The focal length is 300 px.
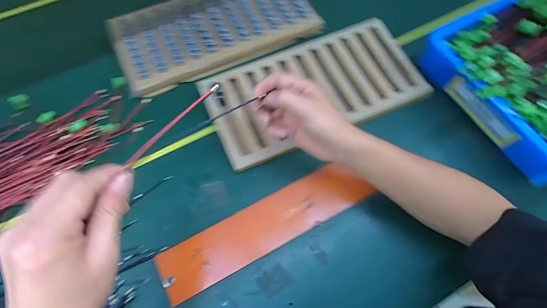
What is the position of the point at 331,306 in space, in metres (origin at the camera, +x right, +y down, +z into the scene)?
(0.080, 0.208, 0.411)

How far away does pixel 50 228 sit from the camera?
19.9 cm

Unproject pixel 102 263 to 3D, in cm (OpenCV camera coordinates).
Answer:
(-12.8, 8.2, 22.5)

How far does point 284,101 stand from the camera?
366 mm

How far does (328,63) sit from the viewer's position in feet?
1.766

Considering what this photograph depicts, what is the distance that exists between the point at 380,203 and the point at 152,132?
387 millimetres

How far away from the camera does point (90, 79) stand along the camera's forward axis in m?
0.557

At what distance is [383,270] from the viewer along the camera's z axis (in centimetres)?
42.1

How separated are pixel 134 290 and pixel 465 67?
0.586 metres

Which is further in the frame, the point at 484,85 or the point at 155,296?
the point at 484,85

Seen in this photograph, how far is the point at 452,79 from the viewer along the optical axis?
505mm

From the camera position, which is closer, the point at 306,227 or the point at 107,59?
the point at 306,227

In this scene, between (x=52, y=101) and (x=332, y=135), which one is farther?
(x=52, y=101)

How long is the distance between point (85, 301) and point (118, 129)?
1.140 ft

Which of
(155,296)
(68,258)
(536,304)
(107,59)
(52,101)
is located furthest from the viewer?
(107,59)

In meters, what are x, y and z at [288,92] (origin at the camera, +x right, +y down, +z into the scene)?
(0.018, -0.074, 0.365)

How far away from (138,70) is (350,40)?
0.384 m

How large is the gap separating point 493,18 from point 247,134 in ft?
1.531

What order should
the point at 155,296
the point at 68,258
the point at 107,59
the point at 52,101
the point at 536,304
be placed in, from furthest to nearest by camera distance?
the point at 107,59 → the point at 52,101 → the point at 155,296 → the point at 536,304 → the point at 68,258

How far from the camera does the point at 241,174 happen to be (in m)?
0.468

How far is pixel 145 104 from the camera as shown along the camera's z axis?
52.1cm

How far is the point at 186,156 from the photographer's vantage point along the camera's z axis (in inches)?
19.03

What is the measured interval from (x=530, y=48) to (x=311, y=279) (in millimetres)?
501
